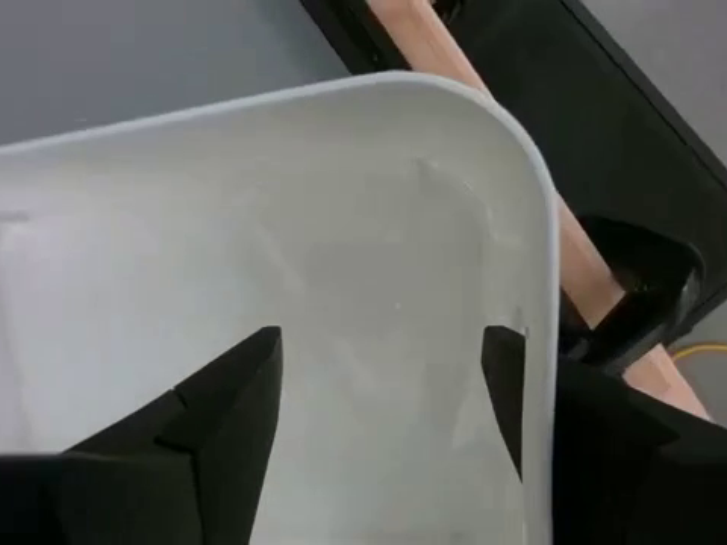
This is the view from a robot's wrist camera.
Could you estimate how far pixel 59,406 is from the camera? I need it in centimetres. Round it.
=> about 19 cm
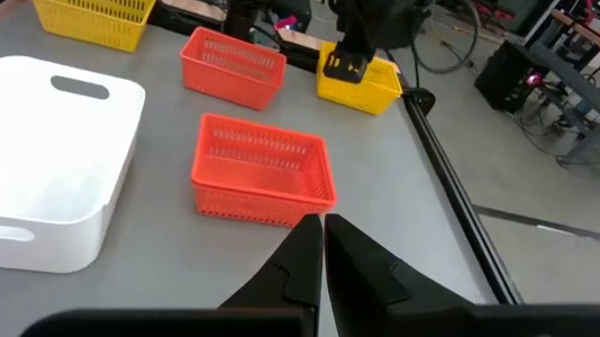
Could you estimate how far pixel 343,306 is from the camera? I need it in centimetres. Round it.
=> about 8 cm
